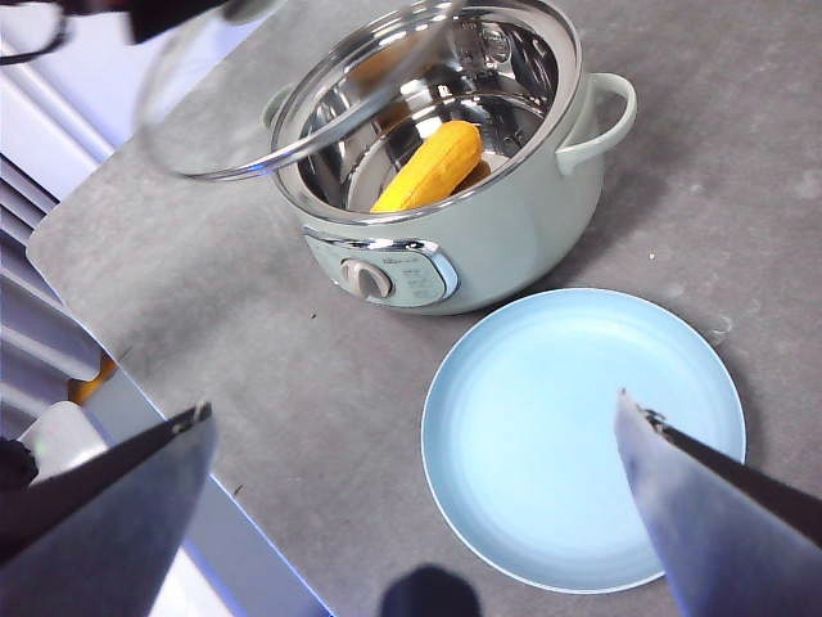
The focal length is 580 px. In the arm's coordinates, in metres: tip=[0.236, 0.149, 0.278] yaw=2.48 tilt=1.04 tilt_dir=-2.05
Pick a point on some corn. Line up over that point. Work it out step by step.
Corn: at (430, 169)
Spot straight below the gripper: (548, 615)
Offset right in the image ≈ -0.044 m
Offset up in the image ≈ 0.295 m
Image right, in the arm's axes = (cos(yaw), sin(yaw)) = (cos(2.48), sin(2.48)) = (-0.789, 0.614)
Image up, in the arm's axes = (-sin(yaw), cos(yaw)) = (-0.614, -0.789)
Move = offset right × image right + offset up × image up = -0.044 × (-0.789, 0.614) + 0.295 × (-0.614, -0.789) = (-0.146, -0.260) m
Target = tip + move = (0.236, 0.149) + (-0.146, -0.260) = (0.090, -0.111) m
Distance to move = √((-0.146)² + (-0.260)²) = 0.298 m
Already lined up (within 0.02 m)? 0.298 ≥ 0.02, so no
